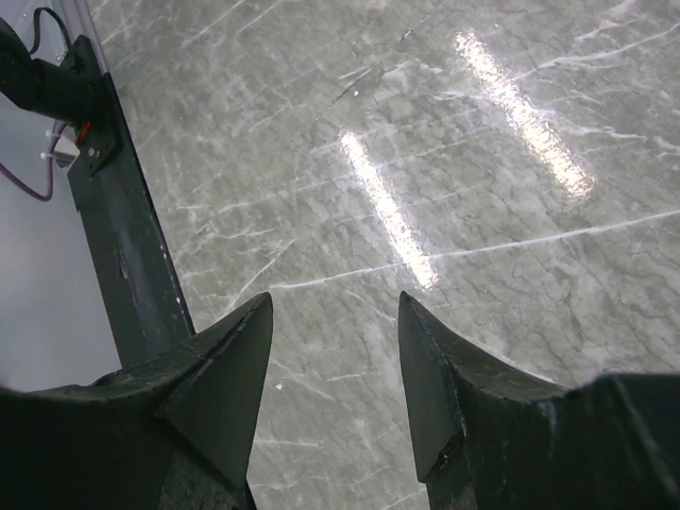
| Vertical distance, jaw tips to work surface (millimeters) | 148 |
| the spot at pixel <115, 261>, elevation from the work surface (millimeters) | 0 |
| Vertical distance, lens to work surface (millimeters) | 274 |
